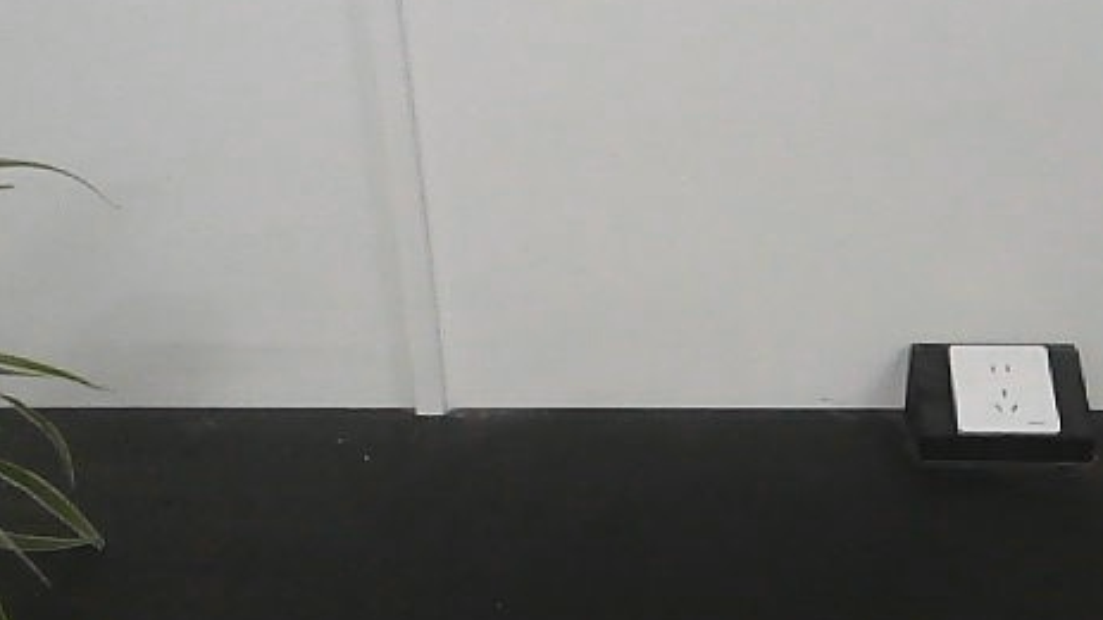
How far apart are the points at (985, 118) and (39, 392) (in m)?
0.89
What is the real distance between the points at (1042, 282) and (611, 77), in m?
0.41
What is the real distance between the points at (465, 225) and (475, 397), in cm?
16.5
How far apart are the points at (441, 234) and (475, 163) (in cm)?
7.3
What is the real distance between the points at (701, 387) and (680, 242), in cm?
14.2
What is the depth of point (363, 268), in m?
1.03
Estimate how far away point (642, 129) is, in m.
0.97
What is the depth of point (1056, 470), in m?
0.99
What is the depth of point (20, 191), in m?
1.00
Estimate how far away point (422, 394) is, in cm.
106.6
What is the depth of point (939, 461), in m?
0.99
